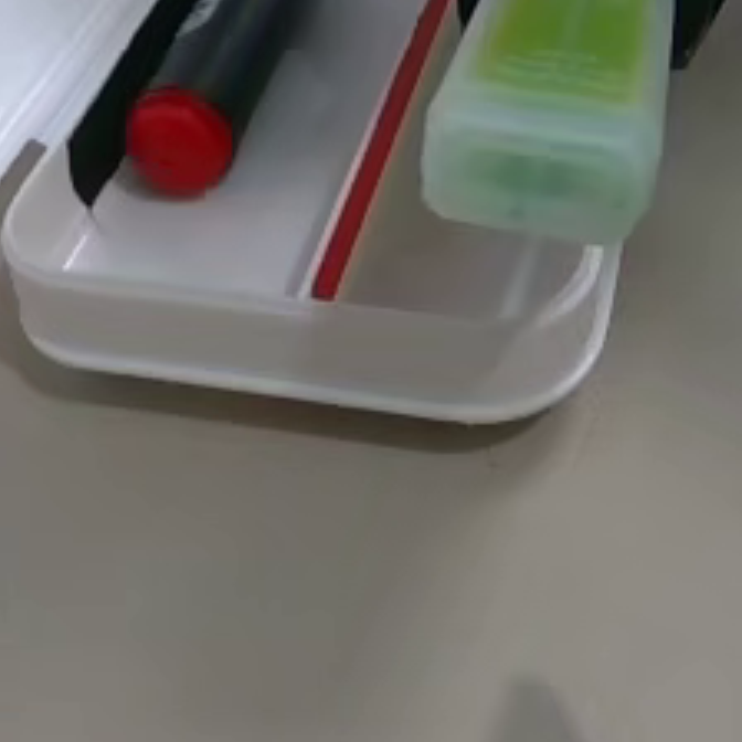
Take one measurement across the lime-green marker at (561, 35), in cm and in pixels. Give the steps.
Physical size ~ 2.4 cm
Opposite edges: (470, 20), (666, 53)
Size in the image = sqrt((666 - 470)**2 + (53 - 20)**2) = 199 px
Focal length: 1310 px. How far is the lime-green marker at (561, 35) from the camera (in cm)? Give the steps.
Distance = focal length * physical size / size in the image = 1310 * 2.4 / 199 = 15.8 cm
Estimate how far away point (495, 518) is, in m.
0.174
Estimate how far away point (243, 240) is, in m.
0.215
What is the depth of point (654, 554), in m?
0.167
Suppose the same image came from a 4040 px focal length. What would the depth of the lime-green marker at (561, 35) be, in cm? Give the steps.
Distance = focal length * physical size / size in the image = 4040 * 2.4 / 199 = 48.7 cm
